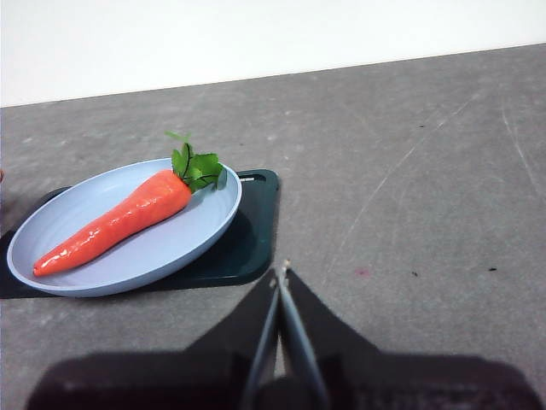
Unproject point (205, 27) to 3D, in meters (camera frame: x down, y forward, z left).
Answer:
(-0.313, 0.686, 0.132)

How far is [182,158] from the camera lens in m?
0.37

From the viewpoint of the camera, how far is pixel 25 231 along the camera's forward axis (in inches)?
13.23

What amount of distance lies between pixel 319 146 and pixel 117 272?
0.27m

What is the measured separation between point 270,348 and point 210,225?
24.8 centimetres

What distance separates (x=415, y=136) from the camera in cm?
44.7

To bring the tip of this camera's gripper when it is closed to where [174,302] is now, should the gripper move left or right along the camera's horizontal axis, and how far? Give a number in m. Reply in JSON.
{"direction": "left", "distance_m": 0.079}

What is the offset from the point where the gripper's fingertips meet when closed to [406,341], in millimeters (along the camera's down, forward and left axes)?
(53, 110, -76)

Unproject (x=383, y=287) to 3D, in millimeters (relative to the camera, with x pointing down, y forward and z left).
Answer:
(59, 270, -73)

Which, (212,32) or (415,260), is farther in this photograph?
(212,32)

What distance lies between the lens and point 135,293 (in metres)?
0.30

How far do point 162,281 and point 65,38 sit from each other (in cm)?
63.0

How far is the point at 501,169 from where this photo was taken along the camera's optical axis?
1.205 ft

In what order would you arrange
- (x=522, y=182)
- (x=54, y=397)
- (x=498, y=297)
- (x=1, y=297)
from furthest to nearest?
1. (x=522, y=182)
2. (x=1, y=297)
3. (x=498, y=297)
4. (x=54, y=397)

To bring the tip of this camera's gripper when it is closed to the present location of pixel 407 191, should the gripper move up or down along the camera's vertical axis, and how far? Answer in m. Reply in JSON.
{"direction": "up", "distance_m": 0.041}

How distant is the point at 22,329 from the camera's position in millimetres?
285

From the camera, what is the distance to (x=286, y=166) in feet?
1.42

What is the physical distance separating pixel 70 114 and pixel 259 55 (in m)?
0.36

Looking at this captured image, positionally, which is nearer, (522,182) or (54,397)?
(54,397)

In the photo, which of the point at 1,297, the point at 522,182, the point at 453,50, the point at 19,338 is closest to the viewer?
the point at 19,338

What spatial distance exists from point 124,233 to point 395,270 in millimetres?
223

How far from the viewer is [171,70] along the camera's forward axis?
73.3 centimetres

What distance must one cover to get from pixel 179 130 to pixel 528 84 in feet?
1.61

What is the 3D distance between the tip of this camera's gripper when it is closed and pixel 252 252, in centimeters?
18.9

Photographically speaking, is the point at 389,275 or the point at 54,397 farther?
the point at 389,275

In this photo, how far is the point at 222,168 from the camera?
1.221ft

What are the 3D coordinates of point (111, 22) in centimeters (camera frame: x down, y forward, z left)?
(-32.4, 69.1, 30.1)
